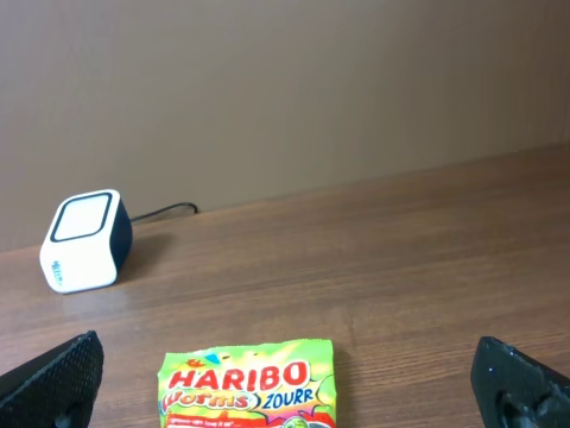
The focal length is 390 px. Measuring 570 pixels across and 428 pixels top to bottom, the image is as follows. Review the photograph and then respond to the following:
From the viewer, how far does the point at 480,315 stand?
0.34 meters

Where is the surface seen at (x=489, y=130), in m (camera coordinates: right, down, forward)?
(0.333, -0.136, 0.619)

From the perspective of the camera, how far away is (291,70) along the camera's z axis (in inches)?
21.93

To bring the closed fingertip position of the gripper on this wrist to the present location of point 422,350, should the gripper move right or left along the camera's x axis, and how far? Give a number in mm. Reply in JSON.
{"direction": "right", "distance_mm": 112}

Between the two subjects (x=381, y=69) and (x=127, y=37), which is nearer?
(x=127, y=37)

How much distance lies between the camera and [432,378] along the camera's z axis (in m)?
0.29

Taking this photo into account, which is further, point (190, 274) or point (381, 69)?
point (381, 69)

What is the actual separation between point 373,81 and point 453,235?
0.26m

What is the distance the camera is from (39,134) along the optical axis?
0.57 m

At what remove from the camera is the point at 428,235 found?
1.511ft

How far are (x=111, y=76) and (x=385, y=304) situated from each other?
475 mm

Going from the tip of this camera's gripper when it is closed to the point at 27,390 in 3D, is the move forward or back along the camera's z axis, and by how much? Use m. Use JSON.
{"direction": "back", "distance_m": 0.026}

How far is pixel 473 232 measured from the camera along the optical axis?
451 mm

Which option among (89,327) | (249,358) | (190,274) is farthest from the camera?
(190,274)

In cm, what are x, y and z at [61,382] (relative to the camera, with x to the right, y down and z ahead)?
(-4.6, 3.4, 7.8)

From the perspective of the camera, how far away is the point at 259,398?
269 millimetres

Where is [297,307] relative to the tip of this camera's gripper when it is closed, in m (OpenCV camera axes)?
(0.012, 0.060, 0.295)

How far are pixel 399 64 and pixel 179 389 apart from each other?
1.678 feet

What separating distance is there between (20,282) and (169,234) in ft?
0.69

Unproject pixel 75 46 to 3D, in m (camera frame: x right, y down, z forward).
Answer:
(-0.285, -0.227, 0.521)

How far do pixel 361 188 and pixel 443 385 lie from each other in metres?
0.37

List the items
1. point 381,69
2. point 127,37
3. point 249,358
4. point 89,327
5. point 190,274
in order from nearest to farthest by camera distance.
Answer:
point 249,358 < point 89,327 < point 190,274 < point 127,37 < point 381,69

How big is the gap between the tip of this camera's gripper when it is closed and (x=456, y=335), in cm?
27.6

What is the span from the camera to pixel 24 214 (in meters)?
0.62

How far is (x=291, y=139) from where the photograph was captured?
0.60 metres

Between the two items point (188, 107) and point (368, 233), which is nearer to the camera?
point (368, 233)

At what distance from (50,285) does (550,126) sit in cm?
79.7
